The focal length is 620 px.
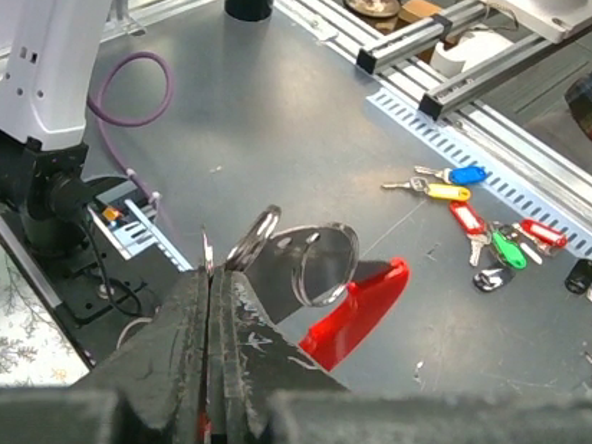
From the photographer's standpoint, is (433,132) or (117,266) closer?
(117,266)

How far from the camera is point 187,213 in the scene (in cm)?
63.6

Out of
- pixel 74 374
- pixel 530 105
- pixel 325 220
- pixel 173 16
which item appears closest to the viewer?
pixel 74 374

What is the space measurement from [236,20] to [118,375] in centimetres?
84.7

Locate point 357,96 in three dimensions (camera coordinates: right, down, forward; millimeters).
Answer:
(76, -160, 798)

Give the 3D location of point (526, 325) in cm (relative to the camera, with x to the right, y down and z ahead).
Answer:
(21.7, 9.8, 61.7)

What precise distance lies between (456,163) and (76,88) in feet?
1.500

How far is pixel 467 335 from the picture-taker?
1.967 feet

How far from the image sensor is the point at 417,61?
0.866 meters

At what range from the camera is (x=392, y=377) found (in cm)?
55.8

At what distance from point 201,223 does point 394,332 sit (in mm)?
217

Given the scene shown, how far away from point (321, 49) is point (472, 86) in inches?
8.03

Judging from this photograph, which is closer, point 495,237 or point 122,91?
point 495,237

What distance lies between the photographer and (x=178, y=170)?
0.673m

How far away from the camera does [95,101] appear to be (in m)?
0.718

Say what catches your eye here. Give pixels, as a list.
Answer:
- red bar (352, 309)
- wire ring (311, 265)

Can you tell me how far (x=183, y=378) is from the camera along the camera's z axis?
0.081m

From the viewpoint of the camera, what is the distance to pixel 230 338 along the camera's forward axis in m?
0.098
